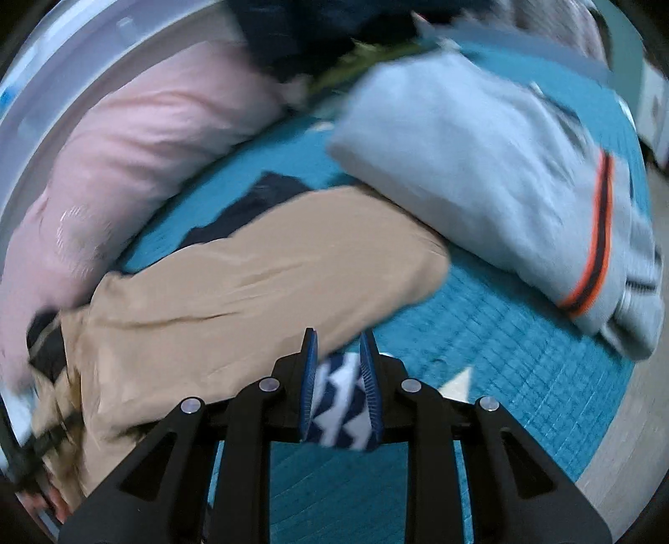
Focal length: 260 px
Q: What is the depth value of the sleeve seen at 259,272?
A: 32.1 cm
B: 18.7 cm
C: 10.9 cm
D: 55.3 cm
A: B
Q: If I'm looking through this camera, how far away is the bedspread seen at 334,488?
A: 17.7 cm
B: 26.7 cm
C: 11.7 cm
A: C
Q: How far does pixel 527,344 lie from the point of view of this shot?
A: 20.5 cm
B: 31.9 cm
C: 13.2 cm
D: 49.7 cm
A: C
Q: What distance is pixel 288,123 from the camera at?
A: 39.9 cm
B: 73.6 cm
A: A
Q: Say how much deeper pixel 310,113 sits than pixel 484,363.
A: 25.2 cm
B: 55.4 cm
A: A
